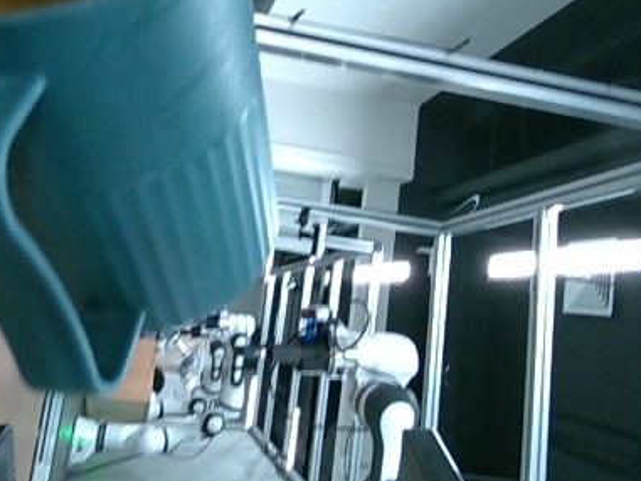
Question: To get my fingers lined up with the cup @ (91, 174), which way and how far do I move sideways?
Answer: 2.4 centimeters to the left

